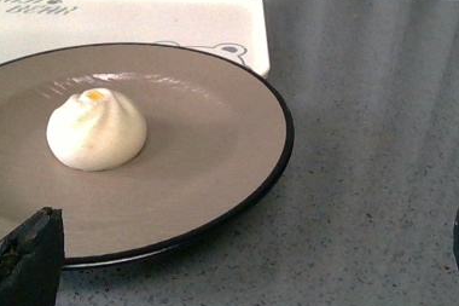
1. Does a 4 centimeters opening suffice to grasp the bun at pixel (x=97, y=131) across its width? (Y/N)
N
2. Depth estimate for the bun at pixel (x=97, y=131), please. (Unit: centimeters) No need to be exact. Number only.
27
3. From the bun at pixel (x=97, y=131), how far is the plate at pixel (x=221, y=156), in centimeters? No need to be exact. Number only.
7
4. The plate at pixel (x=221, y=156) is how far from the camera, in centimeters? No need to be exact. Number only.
29
